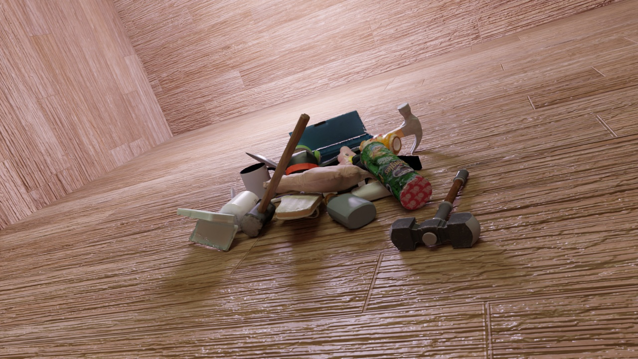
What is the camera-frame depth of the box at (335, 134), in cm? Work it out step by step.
Edge pixels: (297, 145), (357, 112)
Real size across the view ≈ 20.5 cm
Size in pixels = √((357 − 297)² + (145 − 112)²) = 68 px
Focal length ≈ 460 px
Depth = focal length × real size ÷ size in pixels = 460 × 20.5 ÷ 68 = 138.7 cm
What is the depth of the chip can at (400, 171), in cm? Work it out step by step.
Edge pixels: (365, 143), (425, 203)
Real size across the view ≈ 18.8 cm
Size in pixels = √((425 − 365)² + (203 − 143)²) = 85 px
Depth = focal length × real size ÷ size in pixels = 460 × 18.8 ÷ 85 = 101.7 cm
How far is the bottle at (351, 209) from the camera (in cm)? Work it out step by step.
Edge pixels: (326, 210), (376, 210)
Real size across the view ≈ 10.9 cm
Size in pixels = 376 − 326 = 50 px
Depth = focal length × real size ÷ size in pixels = 460 × 10.9 ÷ 50 = 100.3 cm
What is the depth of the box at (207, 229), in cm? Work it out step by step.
Edge pixels: (177, 212), (236, 221)
Real size across the view ≈ 14.8 cm
Size in pixels = √((236 − 177)² + (221 − 212)²) = 60 px
Depth = focal length × real size ÷ size in pixels = 460 × 14.8 ÷ 60 = 113.5 cm
